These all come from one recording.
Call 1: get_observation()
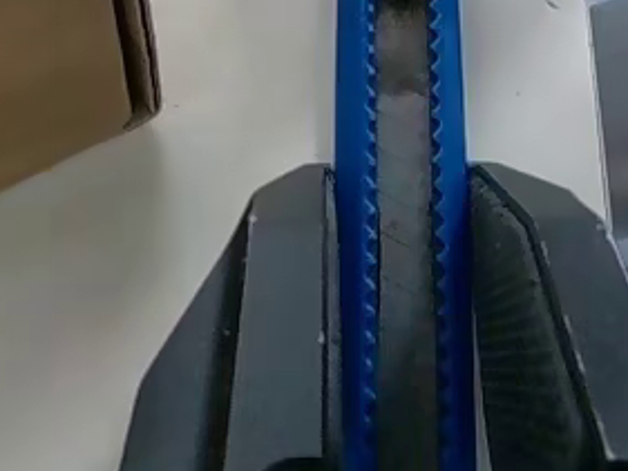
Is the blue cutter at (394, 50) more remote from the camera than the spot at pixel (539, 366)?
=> Yes.
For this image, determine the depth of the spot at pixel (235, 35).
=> Approx. 4.6 inches.
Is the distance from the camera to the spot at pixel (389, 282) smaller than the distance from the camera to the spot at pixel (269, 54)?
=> Yes.
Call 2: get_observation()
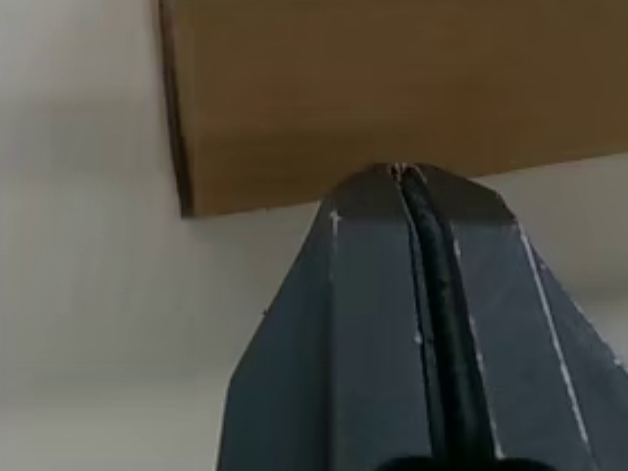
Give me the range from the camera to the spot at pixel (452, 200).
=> Approx. 3.1 inches.
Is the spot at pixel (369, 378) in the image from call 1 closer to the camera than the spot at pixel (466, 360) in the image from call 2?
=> No.
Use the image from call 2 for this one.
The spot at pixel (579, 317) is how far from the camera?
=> Approx. 2.6 inches.
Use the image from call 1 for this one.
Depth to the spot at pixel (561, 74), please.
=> Approx. 4.7 inches.
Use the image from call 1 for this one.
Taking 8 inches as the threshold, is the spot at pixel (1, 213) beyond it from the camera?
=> No.
